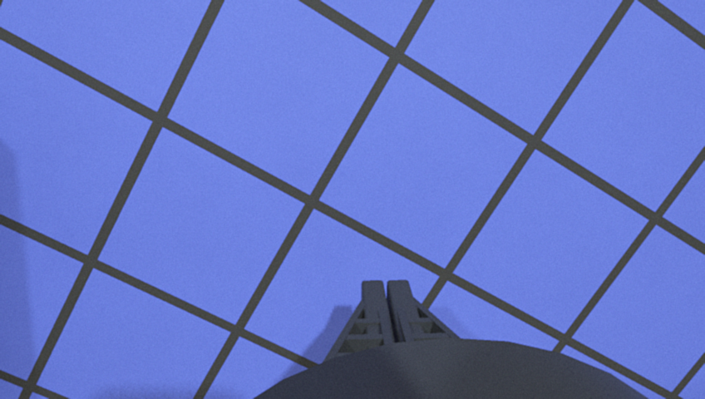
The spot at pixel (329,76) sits 0.119 m from the camera.
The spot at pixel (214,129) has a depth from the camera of 0.121 m.
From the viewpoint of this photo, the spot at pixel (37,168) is 0.121 m away.
